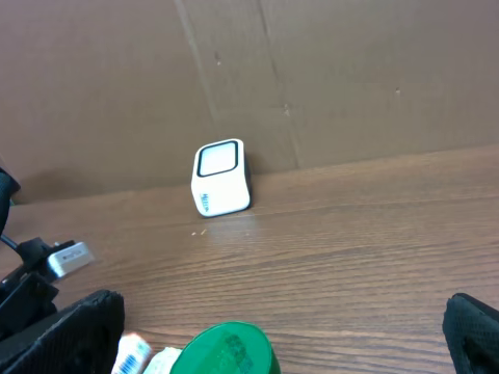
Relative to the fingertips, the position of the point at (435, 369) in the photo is lower.
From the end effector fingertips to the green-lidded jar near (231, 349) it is 12.8 centimetres.
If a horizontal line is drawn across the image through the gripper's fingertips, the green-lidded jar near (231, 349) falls below it.
